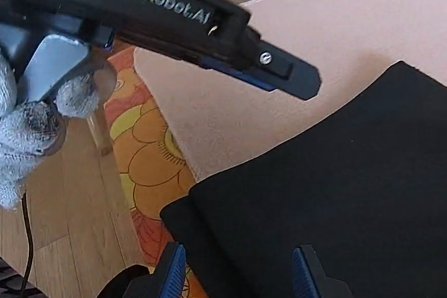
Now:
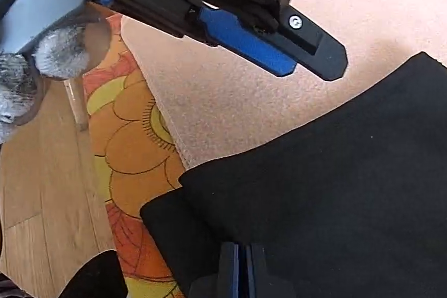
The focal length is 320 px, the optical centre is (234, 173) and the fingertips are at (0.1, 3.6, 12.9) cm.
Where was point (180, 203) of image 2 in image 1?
[192, 208]
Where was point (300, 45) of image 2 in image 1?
[274, 75]
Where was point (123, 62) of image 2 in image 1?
[138, 92]
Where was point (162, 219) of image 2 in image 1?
[178, 220]
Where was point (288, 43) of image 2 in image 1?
[263, 73]
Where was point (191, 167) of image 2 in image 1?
[200, 180]
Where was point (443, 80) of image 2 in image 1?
[420, 85]
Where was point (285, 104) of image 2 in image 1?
[277, 120]
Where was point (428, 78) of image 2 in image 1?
[406, 84]
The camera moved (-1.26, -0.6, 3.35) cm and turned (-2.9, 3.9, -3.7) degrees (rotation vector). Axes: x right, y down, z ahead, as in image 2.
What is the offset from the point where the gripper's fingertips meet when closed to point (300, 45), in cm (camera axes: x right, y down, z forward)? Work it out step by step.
In image 1: (274, 75)
Lens distortion: noticeable, but triangulation still works here
Without the rotation = (274, 75) rotated by (2.9, -3.9, 3.7) degrees = (259, 60)
Disparity in x = 259 - 300 = -41 px
Pixels from centre = 259 - 234 = 25 px
Depth = (focal length · move right - pixels from centre · move ahead) / disparity = (320 · (-1.26) - 25 · 3.35) / (-41) = (-403.2 - 83.75) / (-41) = -486.95 / (-41) = 11.9 cm
Right of the camera ≈ 2.6 cm
Down from the camera ≈ -5.1 cm
Offset = (right, down, depth) - fingertips = (2.6, -5.1, 11.9) - (0.1, 3.6, 12.9) = (2.5, -8.7, -1.0) cm
Between the fingers? no
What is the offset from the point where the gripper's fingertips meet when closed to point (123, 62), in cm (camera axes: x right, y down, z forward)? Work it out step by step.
In image 1: (138, 92)
Lens distortion: too large to triangulate
Depth ≈ 21.8 cm
Right of the camera ≈ -8.3 cm
Down from the camera ≈ -8.2 cm
Offset = (right, down, depth) - fingertips = (-8.3, -8.2, 21.8) - (0.1, 3.6, 12.9) = (-8.4, -11.8, 8.9) cm
Between the fingers? no
